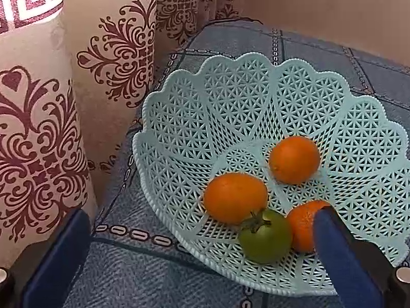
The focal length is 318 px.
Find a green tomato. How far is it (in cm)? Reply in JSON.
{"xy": [264, 236], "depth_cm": 17.4}
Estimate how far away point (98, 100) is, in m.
0.338
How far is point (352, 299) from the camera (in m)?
0.072
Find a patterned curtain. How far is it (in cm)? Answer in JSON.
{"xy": [22, 149], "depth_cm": 17.0}
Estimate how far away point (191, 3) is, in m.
0.470
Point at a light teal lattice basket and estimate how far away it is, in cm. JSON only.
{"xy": [254, 62], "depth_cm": 28.6}
